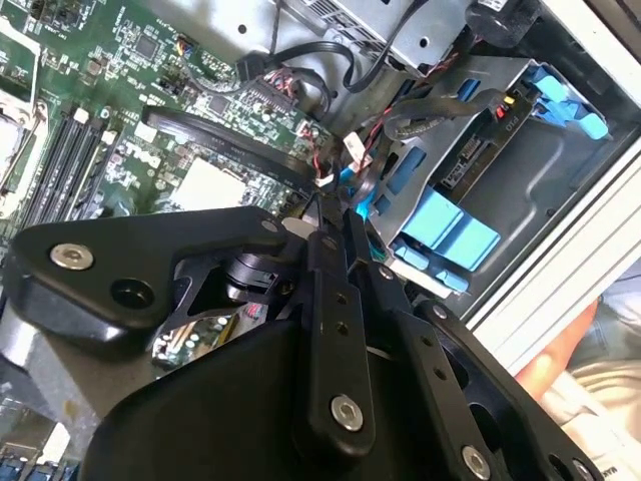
Input: How far does the spot at (547, 178) lie from the point of view of this shot?
Output: Approx. 23.2 centimetres
Input: How far does the spot at (296, 298) lie from the point of view of this shot?
Output: Approx. 9.8 centimetres
Input: How far does the spot at (555, 209) lie from the point of view of this shot?
Output: Approx. 21.6 centimetres
Input: How far does the spot at (38, 211) lie from the point of view of this shot?
Output: Approx. 29.8 centimetres
Input: How far does the spot at (505, 375) lie from the point of view of this shot?
Output: Approx. 9.9 centimetres
